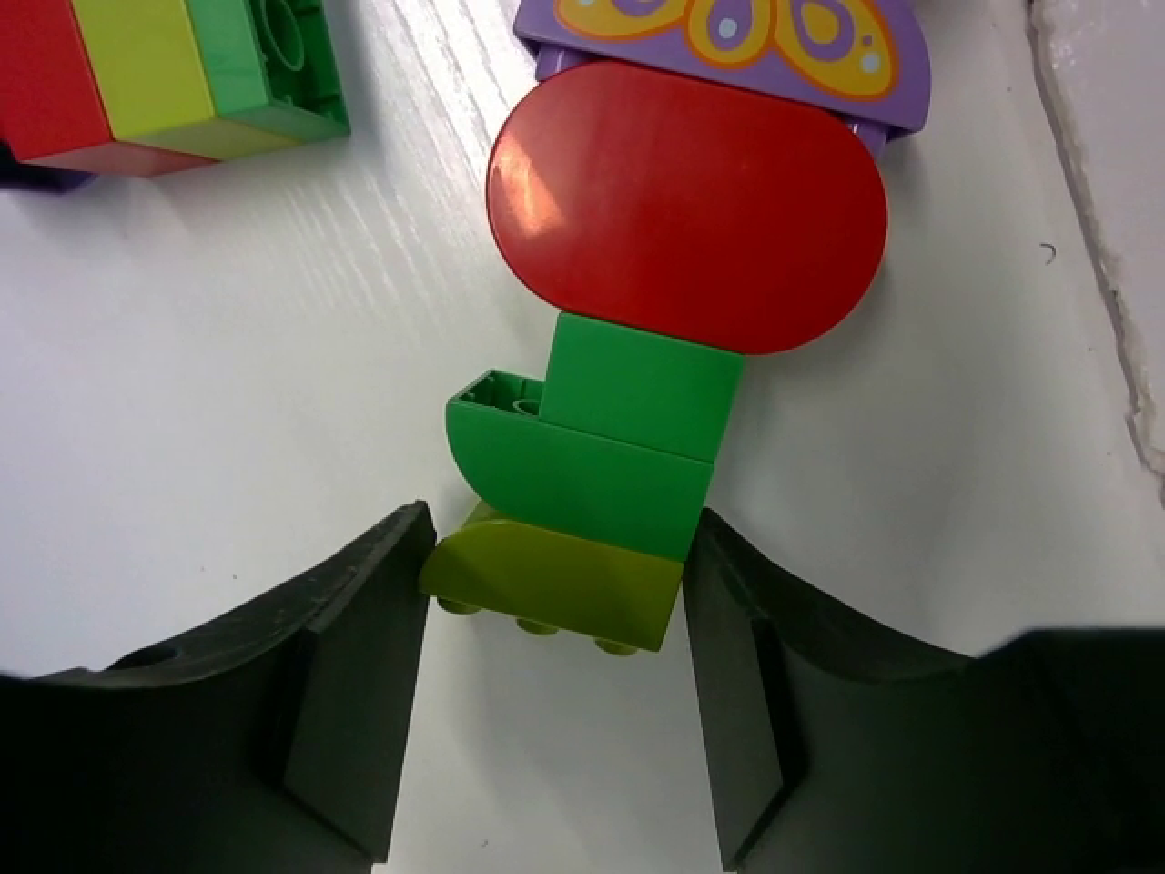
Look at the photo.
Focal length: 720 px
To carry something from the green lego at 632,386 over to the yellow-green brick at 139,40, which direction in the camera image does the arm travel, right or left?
left
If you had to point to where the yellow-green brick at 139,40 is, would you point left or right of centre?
left
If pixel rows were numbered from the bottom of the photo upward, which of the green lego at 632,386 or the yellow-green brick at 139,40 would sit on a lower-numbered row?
the green lego
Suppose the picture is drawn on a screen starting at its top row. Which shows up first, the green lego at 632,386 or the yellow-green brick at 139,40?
the yellow-green brick
